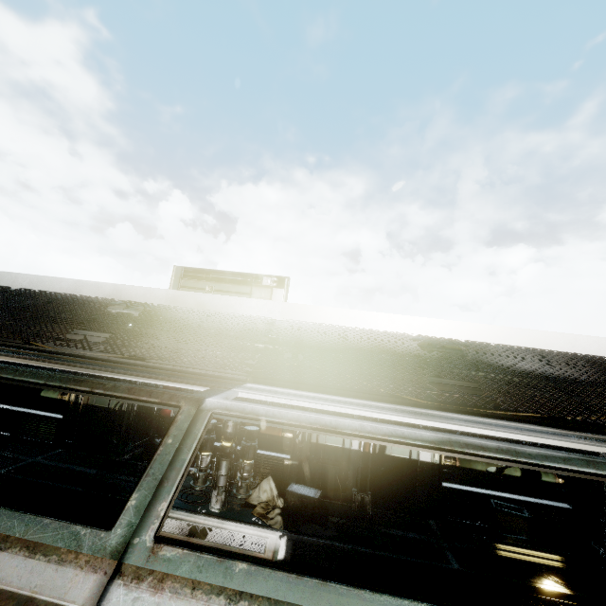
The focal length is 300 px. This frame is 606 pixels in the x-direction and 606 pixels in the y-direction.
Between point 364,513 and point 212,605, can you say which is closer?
point 212,605

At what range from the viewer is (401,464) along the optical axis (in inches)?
322

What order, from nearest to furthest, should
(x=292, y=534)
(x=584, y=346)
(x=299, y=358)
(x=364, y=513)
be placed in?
(x=299, y=358), (x=584, y=346), (x=292, y=534), (x=364, y=513)

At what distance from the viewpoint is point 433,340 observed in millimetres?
3355

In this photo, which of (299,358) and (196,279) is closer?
(299,358)

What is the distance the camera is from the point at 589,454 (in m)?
7.57

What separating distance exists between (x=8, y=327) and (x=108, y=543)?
10.3 ft

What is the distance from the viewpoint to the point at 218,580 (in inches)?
44.6

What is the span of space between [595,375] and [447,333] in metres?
1.30

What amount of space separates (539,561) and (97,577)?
358 inches

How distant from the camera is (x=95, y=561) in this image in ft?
3.84

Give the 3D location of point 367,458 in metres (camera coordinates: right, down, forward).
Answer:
(1.74, 4.18, 8.12)

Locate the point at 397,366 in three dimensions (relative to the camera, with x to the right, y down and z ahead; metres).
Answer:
(0.92, 0.63, 2.97)

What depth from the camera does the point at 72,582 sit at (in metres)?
1.12

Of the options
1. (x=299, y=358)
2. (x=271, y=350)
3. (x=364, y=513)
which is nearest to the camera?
(x=299, y=358)

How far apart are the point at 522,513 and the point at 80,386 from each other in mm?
9302

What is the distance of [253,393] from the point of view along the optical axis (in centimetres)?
215

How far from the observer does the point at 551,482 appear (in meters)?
7.71

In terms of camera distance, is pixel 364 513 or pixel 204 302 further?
pixel 364 513

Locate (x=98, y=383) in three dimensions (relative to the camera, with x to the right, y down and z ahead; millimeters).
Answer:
(-1249, 495, 1854)

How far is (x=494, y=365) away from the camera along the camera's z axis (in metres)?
2.92

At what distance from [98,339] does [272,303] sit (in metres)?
1.90

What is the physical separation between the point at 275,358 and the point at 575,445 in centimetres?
223
